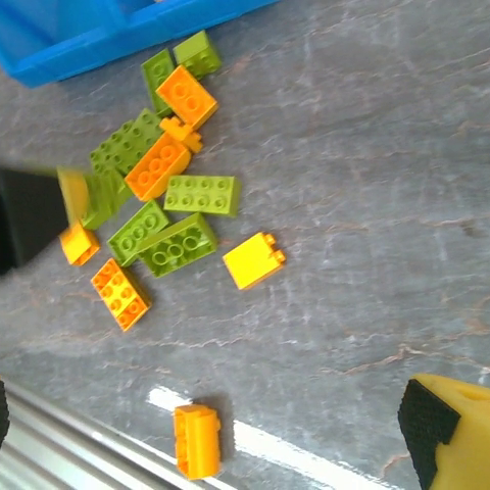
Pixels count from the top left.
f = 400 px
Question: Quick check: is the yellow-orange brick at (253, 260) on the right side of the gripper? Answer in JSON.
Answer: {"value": true}

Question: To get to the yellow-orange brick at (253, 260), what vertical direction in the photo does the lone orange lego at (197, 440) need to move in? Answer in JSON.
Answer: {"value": "up"}

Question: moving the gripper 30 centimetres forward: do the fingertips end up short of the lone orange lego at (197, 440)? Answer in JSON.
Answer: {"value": false}

